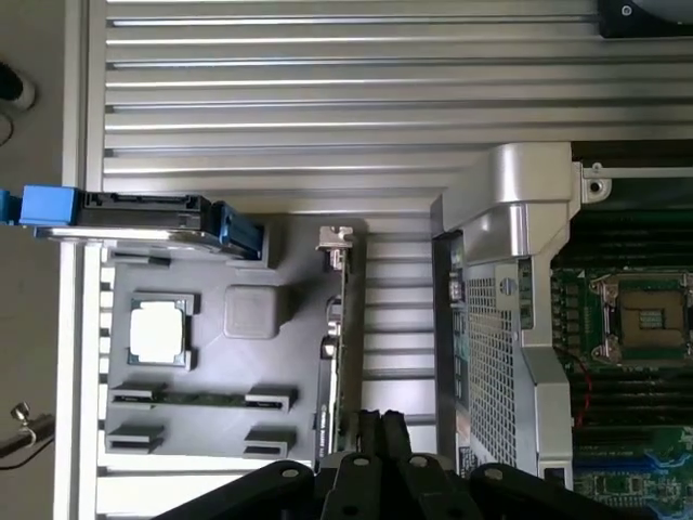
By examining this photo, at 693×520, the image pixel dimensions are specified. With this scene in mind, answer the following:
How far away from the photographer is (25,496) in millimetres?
1198

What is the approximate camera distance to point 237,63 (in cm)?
38.9

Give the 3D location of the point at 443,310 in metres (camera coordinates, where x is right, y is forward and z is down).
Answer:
(0.081, 0.355, 0.038)

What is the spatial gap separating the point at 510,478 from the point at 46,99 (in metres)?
1.584

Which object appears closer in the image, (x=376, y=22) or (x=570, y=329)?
(x=570, y=329)

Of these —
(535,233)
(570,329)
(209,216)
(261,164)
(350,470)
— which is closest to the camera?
(350,470)

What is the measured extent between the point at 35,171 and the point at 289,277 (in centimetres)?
126.4

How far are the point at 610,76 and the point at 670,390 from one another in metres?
0.282

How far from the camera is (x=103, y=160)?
1.265 ft

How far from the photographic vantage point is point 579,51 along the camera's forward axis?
391 millimetres

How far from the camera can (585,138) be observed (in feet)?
1.265

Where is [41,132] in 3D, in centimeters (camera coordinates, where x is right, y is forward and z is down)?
(-90.2, 125.0, -39.3)

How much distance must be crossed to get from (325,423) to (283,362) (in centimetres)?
9.0

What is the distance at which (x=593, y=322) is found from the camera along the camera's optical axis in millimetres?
353

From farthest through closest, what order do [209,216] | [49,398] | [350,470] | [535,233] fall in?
1. [49,398]
2. [209,216]
3. [535,233]
4. [350,470]

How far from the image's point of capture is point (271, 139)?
38.5 centimetres

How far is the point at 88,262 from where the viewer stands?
378mm

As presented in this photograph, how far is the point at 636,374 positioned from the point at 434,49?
0.333 m

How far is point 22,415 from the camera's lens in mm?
549

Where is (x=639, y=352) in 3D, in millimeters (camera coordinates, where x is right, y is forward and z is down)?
(244, 350, 73)

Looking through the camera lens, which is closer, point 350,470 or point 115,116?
point 350,470

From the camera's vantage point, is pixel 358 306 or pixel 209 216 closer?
pixel 209 216

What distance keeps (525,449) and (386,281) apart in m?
0.189
